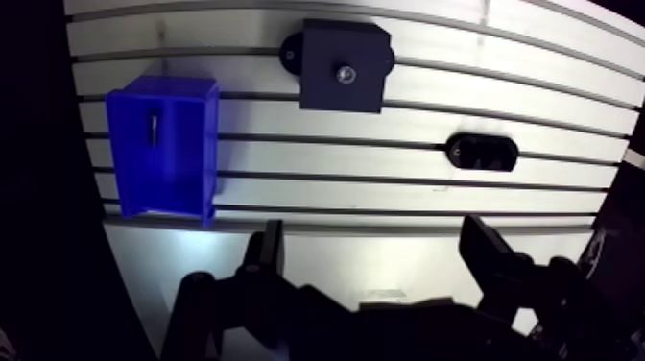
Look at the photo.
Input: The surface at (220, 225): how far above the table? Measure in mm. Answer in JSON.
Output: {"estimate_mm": 0}
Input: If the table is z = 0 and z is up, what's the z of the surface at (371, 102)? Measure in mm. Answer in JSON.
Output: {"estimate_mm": 71}
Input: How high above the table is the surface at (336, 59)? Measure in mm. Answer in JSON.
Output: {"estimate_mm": 71}
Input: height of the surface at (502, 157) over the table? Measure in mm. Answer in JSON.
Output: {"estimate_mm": 32}
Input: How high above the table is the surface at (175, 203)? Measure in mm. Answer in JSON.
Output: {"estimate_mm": 24}
